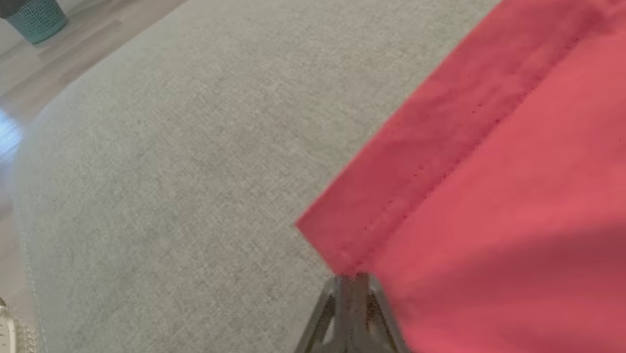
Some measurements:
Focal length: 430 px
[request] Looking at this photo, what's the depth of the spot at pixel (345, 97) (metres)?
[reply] 0.177 metres.
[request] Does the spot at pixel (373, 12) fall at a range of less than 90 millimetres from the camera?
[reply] Nope.
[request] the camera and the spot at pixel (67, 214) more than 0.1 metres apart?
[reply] Yep.
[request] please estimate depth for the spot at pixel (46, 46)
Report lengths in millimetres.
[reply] 1865 millimetres.
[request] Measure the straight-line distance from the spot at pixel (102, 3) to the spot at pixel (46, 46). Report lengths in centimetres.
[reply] 29.7 centimetres.
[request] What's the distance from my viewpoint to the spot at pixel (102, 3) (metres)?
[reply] 1.991 metres.
